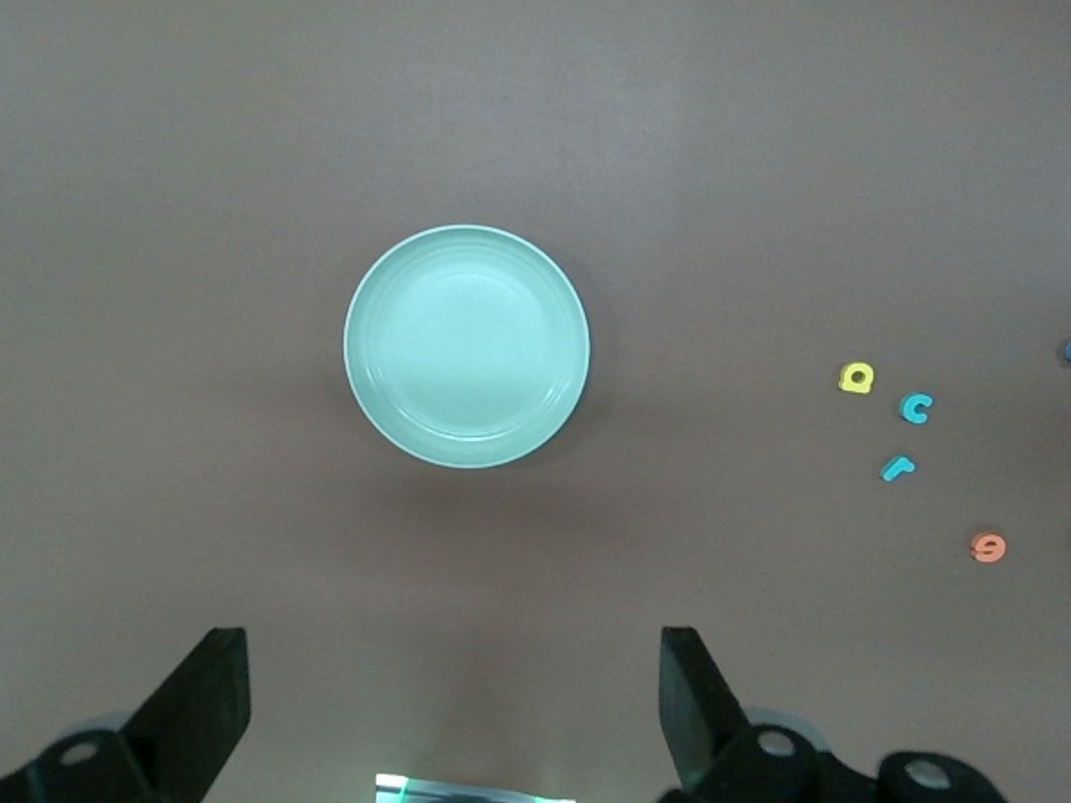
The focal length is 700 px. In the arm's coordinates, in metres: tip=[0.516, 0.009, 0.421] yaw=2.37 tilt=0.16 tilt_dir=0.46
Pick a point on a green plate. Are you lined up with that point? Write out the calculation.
Green plate: at (465, 335)
Going straight down, the gripper lands at: (514, 332)
Gap right in the image: about -0.041 m
Gap up in the image: about -0.002 m
Image right, in the arm's axes = (cos(yaw), sin(yaw)) = (cos(2.37), sin(2.37)) = (-0.717, 0.697)
Image up, in the arm's axes = (-sin(yaw), cos(yaw)) = (-0.697, -0.717)
Move = gap right * image right + gap up * image up = -0.041 * (-0.717, 0.697) + (-0.002) * (-0.697, -0.717) = (0.031, -0.027) m
New position = tip + move = (0.516, 0.009) + (0.031, -0.027) = (0.547, -0.018) m
Length of the move = sqrt(0.031^2 + (-0.027)^2) = 0.041 m
Lined up (within 0.02 m)? 0.041 >= 0.02, so no
